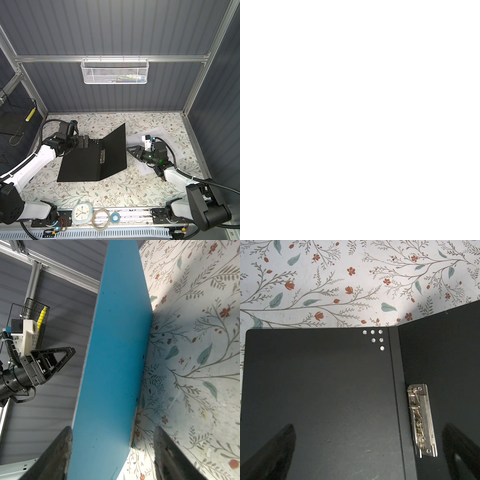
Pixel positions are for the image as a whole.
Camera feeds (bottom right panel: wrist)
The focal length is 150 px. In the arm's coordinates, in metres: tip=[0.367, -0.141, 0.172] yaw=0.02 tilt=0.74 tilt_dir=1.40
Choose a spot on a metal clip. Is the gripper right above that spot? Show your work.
Metal clip: at (421, 421)
Spot straight below the gripper: (351, 406)
Error right in the image ~ 0.112 m
Error up in the image ~ -0.021 m
Image right, in the arm's axes = (cos(yaw), sin(yaw)) = (cos(0.02), sin(0.02)) = (1.000, 0.020)
Image up, in the arm's axes = (-sin(yaw), cos(yaw)) = (-0.020, 1.000)
Move = error right * image right + error up * image up = 0.112 * (1.000, 0.020) + (-0.021) * (-0.020, 1.000) = (0.112, -0.019) m
Goal = tip + move = (0.367, -0.141) + (0.112, -0.019) = (0.479, -0.160) m
Length of the move = sqrt(0.112**2 + (-0.019)**2) = 0.114 m
Lined up (within 0.02 m)? 0.114 >= 0.02, so no
